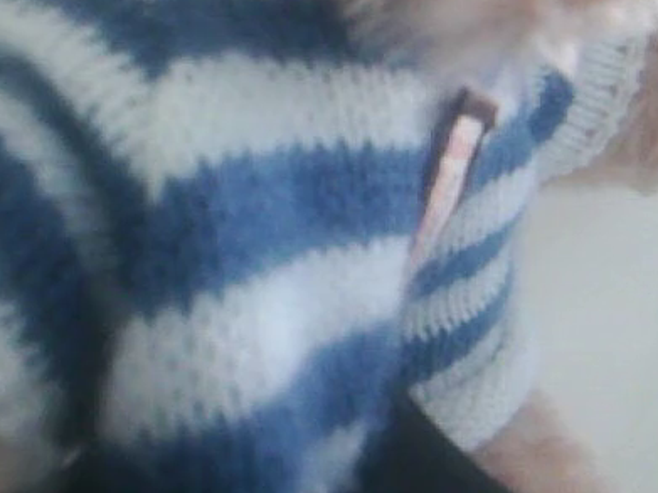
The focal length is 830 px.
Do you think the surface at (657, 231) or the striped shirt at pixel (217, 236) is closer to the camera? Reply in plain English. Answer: The striped shirt at pixel (217, 236) is closer.
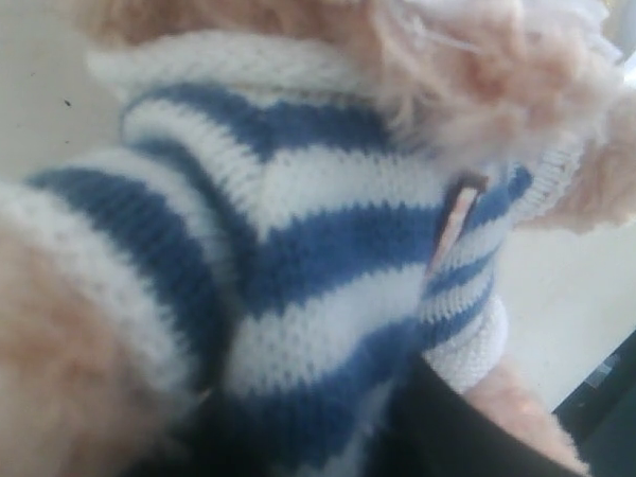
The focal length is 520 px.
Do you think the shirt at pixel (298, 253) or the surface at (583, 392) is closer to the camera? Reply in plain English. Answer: The shirt at pixel (298, 253) is closer.
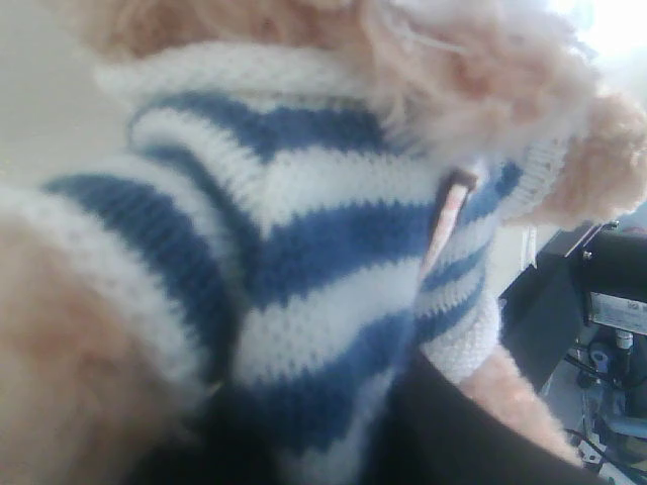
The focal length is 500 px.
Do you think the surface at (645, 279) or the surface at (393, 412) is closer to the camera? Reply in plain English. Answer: The surface at (393, 412) is closer.
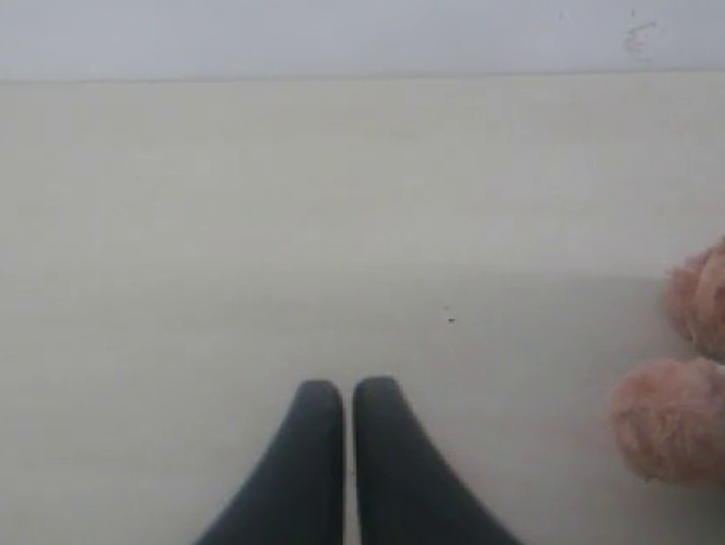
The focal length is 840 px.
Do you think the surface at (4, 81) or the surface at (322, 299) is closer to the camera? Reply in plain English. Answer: The surface at (322, 299) is closer.
